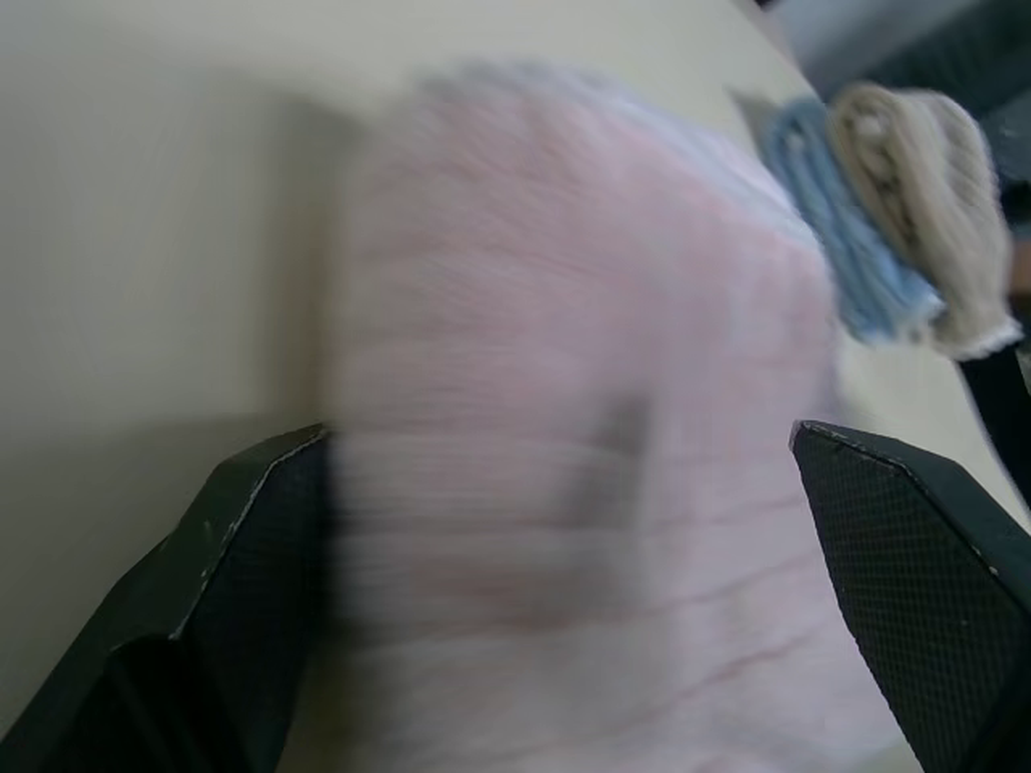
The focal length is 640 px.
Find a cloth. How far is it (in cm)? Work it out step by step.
Location: (886, 301)
Edges: (776, 118), (908, 337)
Size in the image = √((908 − 776)² + (337 − 118)²) = 256 px
Real size ≈ 15.5 cm
Distance from the camera = focal length × real size ÷ size in the image = 640 × 15.5 ÷ 256 = 38.8 cm
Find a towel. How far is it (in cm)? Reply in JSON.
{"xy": [564, 474], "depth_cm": 9.1}
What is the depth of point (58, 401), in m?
0.07
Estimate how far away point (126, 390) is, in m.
0.08
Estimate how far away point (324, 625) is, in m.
0.08
